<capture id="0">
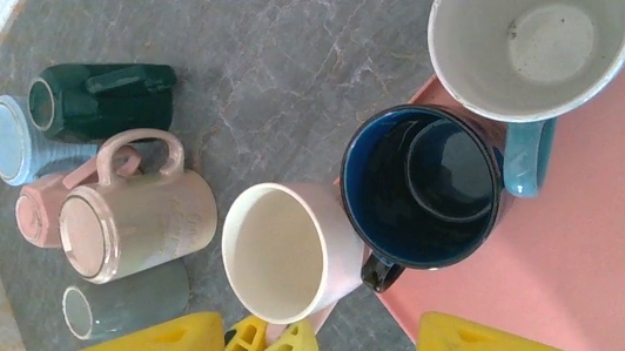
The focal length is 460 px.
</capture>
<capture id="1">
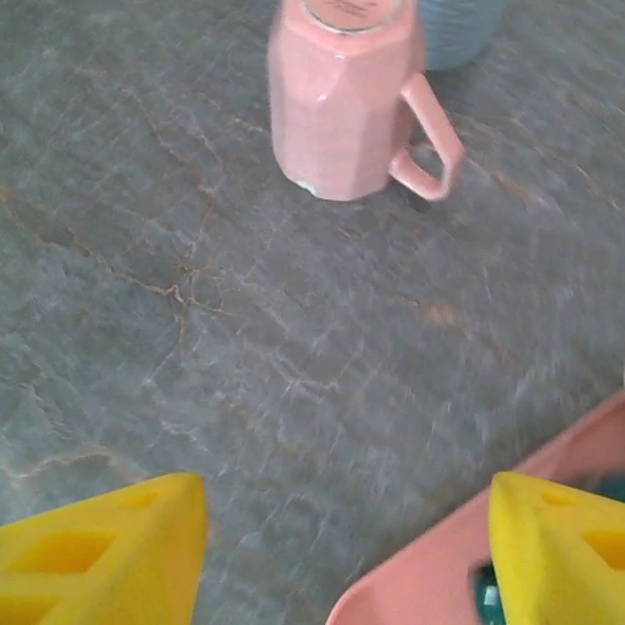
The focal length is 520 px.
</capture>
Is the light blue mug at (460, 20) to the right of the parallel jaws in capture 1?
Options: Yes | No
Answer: Yes
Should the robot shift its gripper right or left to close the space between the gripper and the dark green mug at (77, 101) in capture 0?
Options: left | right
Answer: left
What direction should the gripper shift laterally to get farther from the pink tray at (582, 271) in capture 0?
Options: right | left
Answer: left
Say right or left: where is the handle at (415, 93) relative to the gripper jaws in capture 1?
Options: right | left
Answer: right
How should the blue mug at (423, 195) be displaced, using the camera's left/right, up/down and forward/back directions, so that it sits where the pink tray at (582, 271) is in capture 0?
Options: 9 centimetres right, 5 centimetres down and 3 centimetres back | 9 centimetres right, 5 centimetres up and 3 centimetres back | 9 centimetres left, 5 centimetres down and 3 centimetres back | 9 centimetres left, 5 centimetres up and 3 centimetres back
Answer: 9 centimetres right, 5 centimetres down and 3 centimetres back
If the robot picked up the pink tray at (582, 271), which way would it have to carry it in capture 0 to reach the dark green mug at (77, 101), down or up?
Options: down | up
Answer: up
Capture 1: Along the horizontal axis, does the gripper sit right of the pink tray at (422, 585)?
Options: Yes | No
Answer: No
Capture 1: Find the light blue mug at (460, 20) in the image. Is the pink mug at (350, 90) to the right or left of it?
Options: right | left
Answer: left
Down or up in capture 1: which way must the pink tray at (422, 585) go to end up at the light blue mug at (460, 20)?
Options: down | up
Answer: up
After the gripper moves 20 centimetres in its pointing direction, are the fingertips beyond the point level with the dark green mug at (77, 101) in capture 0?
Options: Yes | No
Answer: No
